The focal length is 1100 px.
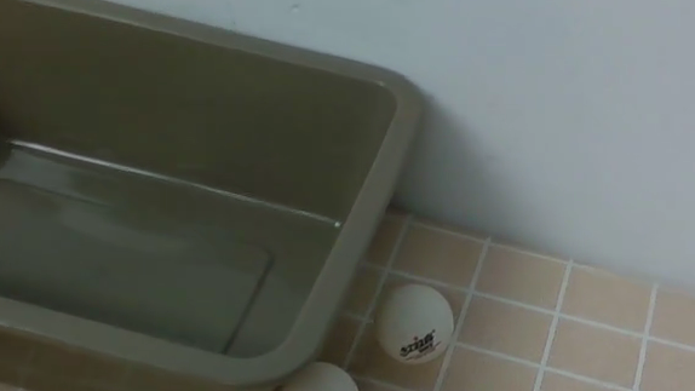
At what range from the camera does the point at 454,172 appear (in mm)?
615

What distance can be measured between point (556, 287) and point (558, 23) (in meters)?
0.15

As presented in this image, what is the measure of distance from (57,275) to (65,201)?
0.06 metres

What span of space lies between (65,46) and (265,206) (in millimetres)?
141

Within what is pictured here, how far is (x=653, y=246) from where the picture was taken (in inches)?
23.57

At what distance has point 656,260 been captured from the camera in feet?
1.98

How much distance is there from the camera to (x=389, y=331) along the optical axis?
536mm

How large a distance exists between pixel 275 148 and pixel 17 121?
16.4 centimetres

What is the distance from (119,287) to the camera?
0.58m

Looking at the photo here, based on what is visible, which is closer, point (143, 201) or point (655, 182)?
point (655, 182)

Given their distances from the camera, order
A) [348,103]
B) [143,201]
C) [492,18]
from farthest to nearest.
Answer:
[143,201]
[348,103]
[492,18]

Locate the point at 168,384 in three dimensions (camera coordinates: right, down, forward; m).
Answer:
(-0.077, 0.081, 0.467)

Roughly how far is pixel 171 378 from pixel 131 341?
0.105 feet

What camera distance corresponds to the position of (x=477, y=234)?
631 mm

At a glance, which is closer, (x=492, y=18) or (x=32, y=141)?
(x=492, y=18)

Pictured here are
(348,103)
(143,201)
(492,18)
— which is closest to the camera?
(492,18)

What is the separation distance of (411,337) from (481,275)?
0.09 meters

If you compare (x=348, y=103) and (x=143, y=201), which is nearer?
(x=348, y=103)

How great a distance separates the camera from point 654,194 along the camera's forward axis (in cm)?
57.8

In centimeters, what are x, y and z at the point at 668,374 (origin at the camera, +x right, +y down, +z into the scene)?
(16.5, 9.2, 55.8)

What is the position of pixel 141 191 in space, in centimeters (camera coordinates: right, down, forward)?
(-12.0, -0.2, 64.0)

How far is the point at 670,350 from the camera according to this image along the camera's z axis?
571mm

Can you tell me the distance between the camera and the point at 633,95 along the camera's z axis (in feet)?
1.80
